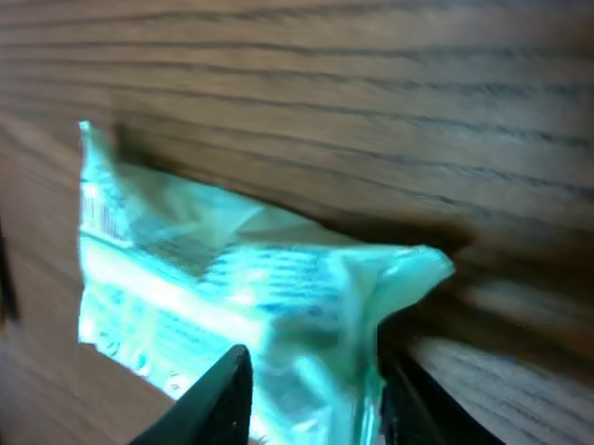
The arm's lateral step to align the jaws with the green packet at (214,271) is 0.027 meters to the left.
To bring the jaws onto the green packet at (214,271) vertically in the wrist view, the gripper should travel 0.013 meters up.
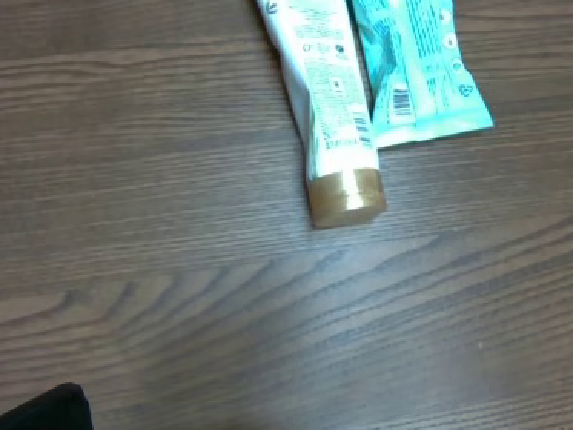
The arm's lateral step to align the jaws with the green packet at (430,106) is 0.060 meters to the right.
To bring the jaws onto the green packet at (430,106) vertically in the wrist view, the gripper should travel 0.002 meters up.
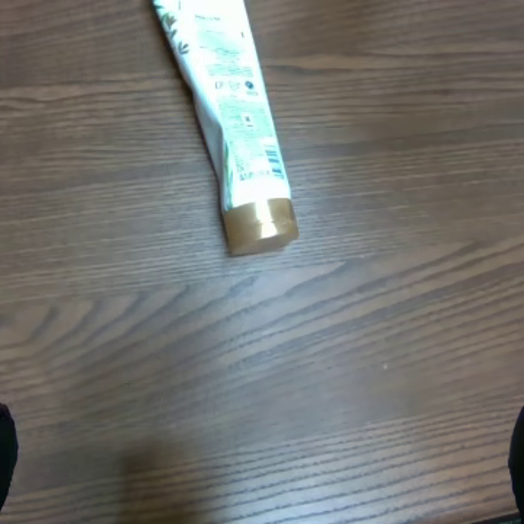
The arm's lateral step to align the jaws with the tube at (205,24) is 0.035 meters to the left.
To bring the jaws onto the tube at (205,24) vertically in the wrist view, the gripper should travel 0.078 meters up.
